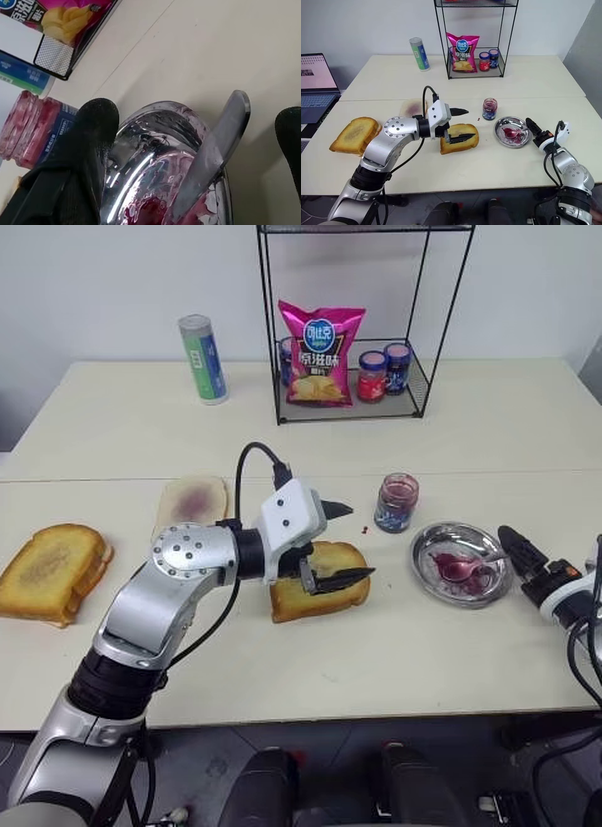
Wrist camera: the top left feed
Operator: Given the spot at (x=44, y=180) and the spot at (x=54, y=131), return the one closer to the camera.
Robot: spot at (x=44, y=180)
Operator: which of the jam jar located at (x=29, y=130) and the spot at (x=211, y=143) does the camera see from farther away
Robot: jam jar located at (x=29, y=130)
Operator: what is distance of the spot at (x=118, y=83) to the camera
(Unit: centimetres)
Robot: 29.3
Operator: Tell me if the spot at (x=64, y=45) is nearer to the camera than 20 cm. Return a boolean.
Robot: false
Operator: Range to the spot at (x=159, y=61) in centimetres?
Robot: 23.4
